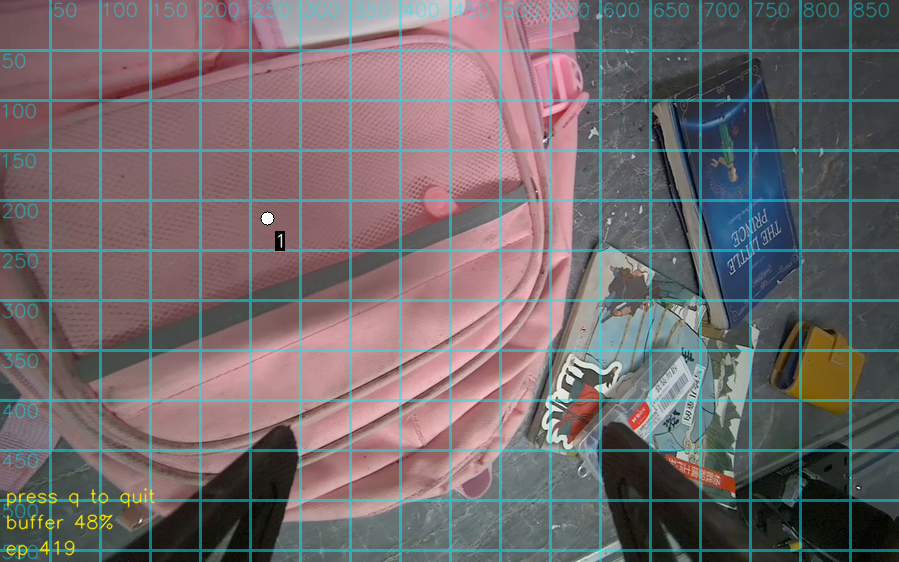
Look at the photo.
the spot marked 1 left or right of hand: Left.
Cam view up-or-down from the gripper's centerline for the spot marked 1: Up.
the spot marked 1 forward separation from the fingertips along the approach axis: 2.7 inches.
